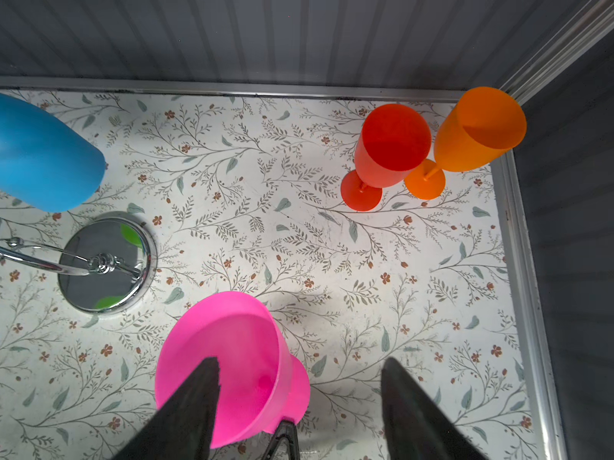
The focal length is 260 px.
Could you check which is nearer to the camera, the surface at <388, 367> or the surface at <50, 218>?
Looking at the surface at <388, 367> and the surface at <50, 218>, what sits nearer the lens is the surface at <388, 367>.
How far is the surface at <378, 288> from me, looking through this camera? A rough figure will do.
The distance from the camera to the surface at <378, 288> is 432 mm.
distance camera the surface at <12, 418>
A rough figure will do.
The range from the camera to the surface at <12, 418> is 368 mm.
